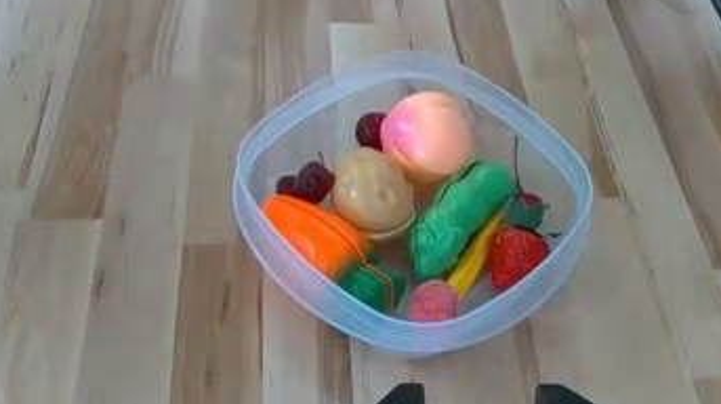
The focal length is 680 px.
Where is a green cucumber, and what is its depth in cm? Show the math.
Position in the image: (463, 217)
Edges: (436, 201), (476, 235)
Apparent size = sqrt((476 - 436)**2 + (235 - 201)**2) = 52 px
Actual size ~ 2.8 cm
Depth = focal length * actual size / apparent size = 680 * 2.8 / 52 = 36.6 cm
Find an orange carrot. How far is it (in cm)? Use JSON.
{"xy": [312, 232], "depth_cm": 34.2}
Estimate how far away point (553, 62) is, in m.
0.507
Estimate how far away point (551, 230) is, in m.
0.391
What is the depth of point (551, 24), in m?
0.531
